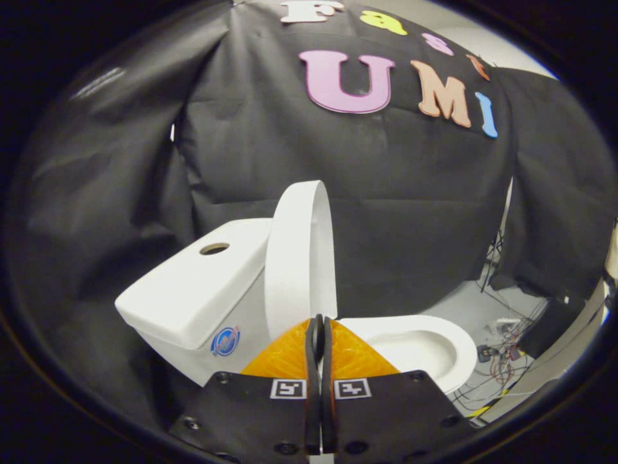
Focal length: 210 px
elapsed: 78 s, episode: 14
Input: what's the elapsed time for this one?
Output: The elapsed time is 78 s.
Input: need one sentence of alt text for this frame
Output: Fisheye view from a gripper facing a toilet, with a dark sheet and cut-out letters behind it.
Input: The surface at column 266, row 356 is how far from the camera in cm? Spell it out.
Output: nine centimetres
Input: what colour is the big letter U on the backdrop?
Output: The letter U is pinkish purple.
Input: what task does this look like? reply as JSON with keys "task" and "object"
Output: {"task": "raising or lowering the lid", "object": "toilet"}
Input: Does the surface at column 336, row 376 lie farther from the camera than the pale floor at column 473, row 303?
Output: no
